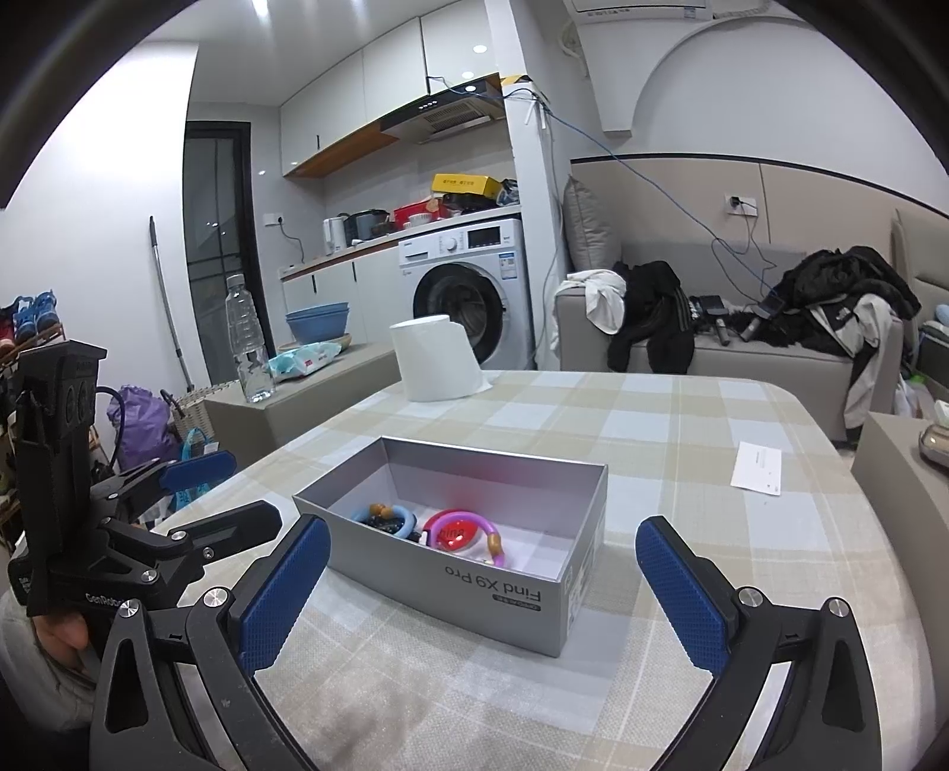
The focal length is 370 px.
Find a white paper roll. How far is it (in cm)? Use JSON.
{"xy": [439, 359], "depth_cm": 53.9}
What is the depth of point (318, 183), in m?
2.183
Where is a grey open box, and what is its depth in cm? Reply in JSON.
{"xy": [475, 599], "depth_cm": 16.1}
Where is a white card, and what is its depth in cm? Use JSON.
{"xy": [758, 467], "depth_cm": 26.9}
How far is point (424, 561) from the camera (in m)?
0.166
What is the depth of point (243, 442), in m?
0.569
